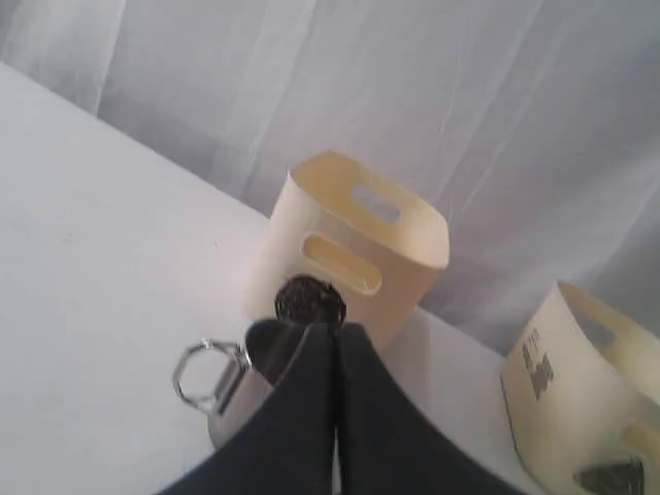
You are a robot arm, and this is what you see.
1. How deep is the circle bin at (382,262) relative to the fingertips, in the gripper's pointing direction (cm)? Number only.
31.4
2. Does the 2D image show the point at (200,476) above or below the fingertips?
below
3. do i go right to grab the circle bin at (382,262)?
yes
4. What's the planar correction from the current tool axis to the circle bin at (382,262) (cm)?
4.7 right, 12.0 down
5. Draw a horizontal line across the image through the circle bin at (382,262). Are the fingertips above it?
no
